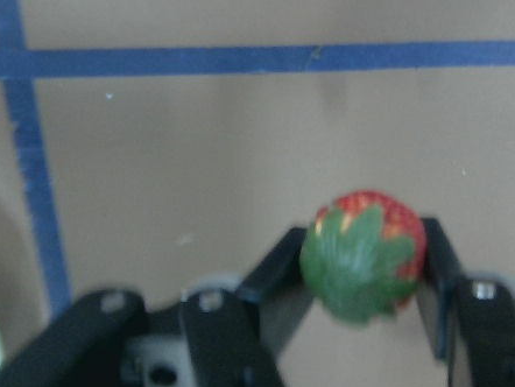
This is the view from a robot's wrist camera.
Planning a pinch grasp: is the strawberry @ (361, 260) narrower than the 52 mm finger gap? yes
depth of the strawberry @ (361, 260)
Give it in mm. Looks like 124 mm.
